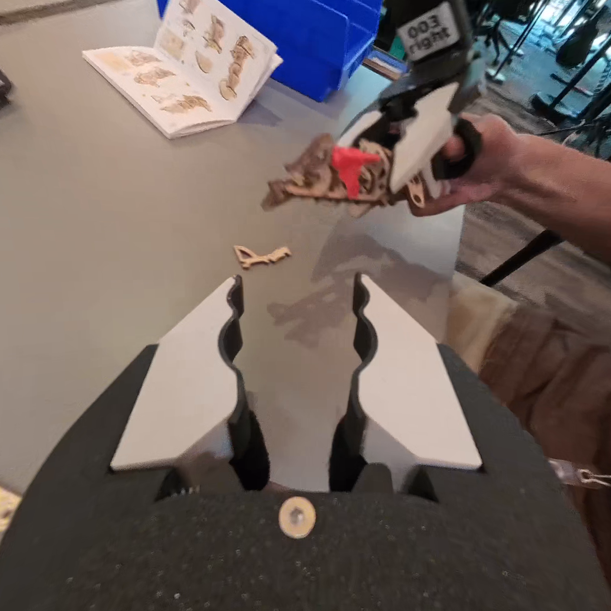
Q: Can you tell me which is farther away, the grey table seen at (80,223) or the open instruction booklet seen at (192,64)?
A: the open instruction booklet
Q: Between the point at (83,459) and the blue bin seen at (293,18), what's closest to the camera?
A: the point at (83,459)
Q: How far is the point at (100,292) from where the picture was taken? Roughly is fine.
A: 21 cm
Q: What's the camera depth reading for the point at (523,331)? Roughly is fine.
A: 32 cm
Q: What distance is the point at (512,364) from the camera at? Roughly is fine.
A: 30 cm
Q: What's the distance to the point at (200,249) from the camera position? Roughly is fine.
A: 26 cm
